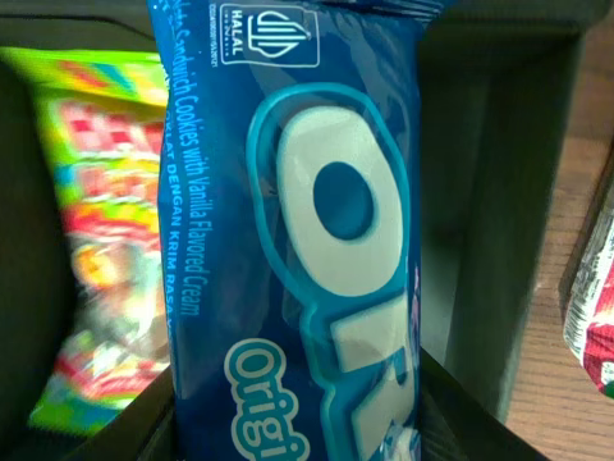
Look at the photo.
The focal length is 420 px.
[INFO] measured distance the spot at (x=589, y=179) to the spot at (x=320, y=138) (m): 0.155
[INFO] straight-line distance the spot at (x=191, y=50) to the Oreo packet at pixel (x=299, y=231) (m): 0.032
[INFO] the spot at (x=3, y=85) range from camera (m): 0.150
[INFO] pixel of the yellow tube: Not found
